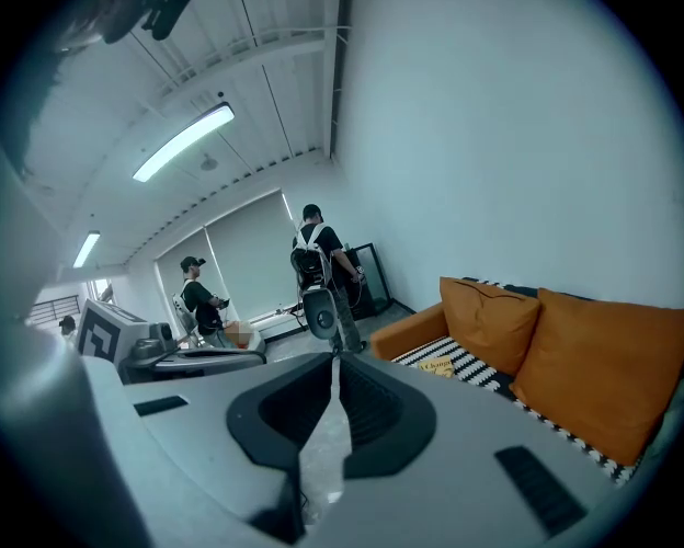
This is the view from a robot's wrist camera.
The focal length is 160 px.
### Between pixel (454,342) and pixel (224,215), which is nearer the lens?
pixel (454,342)

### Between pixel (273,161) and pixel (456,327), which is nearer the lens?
pixel (456,327)

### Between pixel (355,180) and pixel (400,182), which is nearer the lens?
pixel (400,182)

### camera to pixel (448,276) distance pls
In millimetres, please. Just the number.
1048

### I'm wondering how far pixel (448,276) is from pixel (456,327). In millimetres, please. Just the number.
445

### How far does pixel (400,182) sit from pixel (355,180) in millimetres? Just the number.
1071

